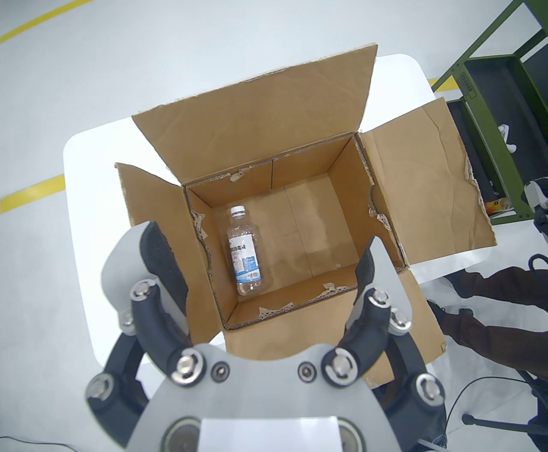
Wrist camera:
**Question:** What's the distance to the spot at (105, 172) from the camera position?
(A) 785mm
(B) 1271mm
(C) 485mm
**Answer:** (C)

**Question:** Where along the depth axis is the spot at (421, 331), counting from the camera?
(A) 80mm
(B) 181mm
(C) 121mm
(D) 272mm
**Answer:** (D)

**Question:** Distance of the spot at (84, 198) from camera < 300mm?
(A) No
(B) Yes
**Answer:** (A)

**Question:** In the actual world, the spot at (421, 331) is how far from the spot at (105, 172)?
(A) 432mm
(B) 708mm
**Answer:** (B)

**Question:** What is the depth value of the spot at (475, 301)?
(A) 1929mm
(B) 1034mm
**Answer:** (B)

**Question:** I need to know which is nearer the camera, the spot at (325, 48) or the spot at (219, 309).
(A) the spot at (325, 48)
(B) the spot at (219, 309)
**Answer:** (B)

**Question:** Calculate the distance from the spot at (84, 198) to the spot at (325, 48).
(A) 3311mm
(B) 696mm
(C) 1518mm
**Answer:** (C)

